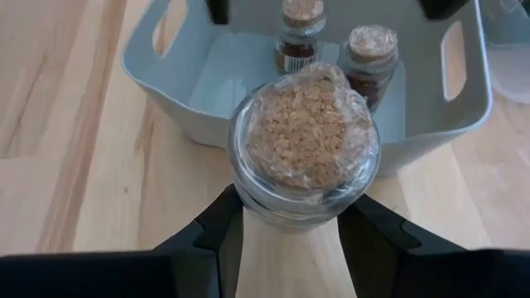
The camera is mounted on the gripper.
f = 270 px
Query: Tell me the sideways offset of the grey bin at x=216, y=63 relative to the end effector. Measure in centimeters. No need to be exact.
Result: Looks like 6 cm to the left.
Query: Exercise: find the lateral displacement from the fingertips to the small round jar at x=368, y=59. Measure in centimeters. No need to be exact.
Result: Estimate: 5 cm to the right.
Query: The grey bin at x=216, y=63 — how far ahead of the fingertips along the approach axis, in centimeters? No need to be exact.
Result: Roughly 17 cm.
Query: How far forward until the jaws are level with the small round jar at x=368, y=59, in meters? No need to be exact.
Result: Around 0.08 m forward.
